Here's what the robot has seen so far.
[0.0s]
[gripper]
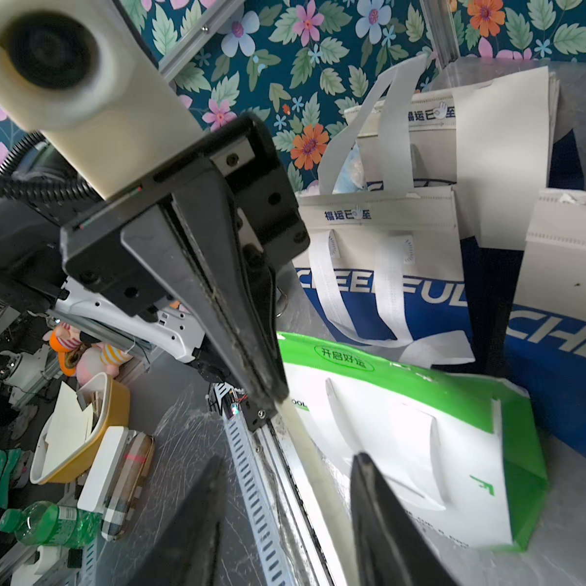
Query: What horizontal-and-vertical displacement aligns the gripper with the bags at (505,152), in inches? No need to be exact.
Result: 7 inches right and 2 inches up
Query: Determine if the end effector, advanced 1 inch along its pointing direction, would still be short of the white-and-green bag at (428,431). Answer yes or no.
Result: yes
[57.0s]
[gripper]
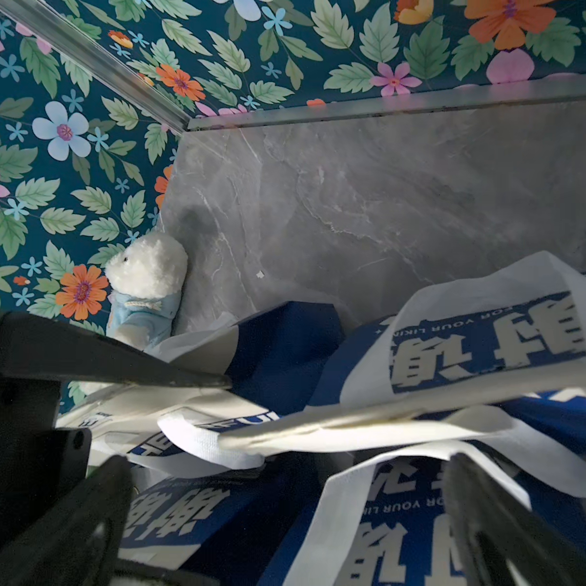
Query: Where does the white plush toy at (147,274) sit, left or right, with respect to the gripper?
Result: left
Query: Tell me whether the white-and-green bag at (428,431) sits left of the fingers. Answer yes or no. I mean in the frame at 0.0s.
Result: no
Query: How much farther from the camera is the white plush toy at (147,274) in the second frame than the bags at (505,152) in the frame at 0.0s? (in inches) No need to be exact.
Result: 9 inches
